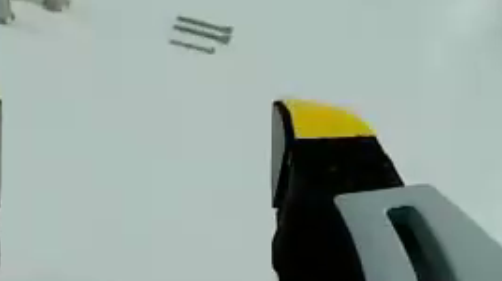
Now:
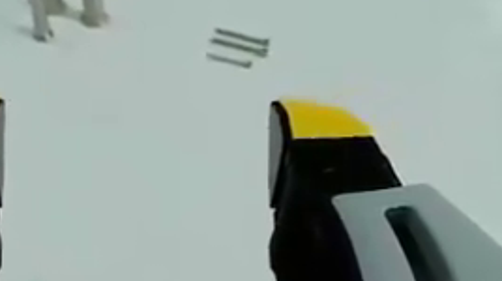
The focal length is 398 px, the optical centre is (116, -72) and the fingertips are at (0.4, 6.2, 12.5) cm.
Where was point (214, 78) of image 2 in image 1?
[177, 64]
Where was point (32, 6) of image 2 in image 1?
out of view
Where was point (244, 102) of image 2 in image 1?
[209, 88]
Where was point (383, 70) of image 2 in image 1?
[348, 59]
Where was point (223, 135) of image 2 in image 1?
[190, 118]
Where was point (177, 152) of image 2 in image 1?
[144, 134]
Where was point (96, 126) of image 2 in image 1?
[63, 108]
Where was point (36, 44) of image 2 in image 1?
out of view
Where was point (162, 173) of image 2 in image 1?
[131, 155]
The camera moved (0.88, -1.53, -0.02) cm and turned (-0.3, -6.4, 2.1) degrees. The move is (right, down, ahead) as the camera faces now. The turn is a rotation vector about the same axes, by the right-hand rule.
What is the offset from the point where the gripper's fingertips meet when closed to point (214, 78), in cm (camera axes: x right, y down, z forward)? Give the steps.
Match in image 1: (177, 64)
Lens distortion: too large to triangulate
Depth by eye ≈ 28.5 cm
Right of the camera ≈ 7.5 cm
Down from the camera ≈ 11.6 cm
From the fingertips = (right, down, depth) - fingertips = (7.5, 11.6, 28.5) - (0.4, 6.2, 12.5) = (7.1, 5.4, 16.0) cm
If I closed now, would that point be between the fingertips? no
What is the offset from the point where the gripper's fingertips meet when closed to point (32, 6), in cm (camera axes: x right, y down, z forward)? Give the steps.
Match in image 1: out of view, so can't triangulate
Depth by eye ≈ 34.7 cm
Right of the camera ≈ -7.5 cm
Down from the camera ≈ 7.1 cm
From the fingertips = (right, down, depth) - fingertips = (-7.5, 7.1, 34.7) - (0.4, 6.2, 12.5) = (-7.9, 0.9, 22.2) cm
If I closed now, would that point be between the fingertips? no
